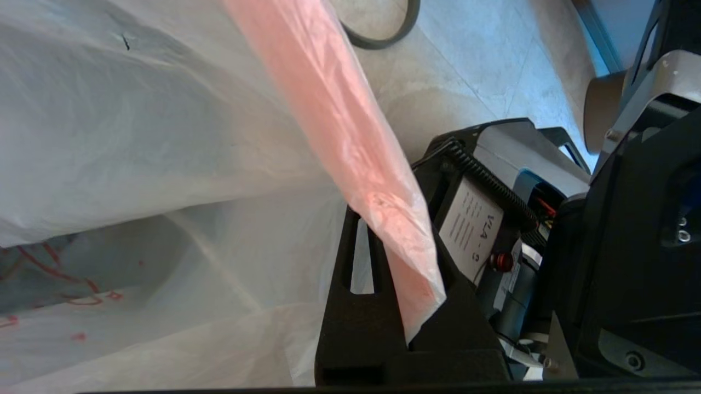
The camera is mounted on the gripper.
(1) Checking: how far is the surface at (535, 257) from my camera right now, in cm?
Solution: 50 centimeters from the camera.
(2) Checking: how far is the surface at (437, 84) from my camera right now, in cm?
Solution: 73 centimeters from the camera.
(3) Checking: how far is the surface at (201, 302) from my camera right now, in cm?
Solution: 46 centimeters from the camera.
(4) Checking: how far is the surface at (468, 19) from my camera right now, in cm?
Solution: 78 centimeters from the camera.
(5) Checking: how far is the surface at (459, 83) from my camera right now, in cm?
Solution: 77 centimeters from the camera.
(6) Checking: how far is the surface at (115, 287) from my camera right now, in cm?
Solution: 39 centimeters from the camera.
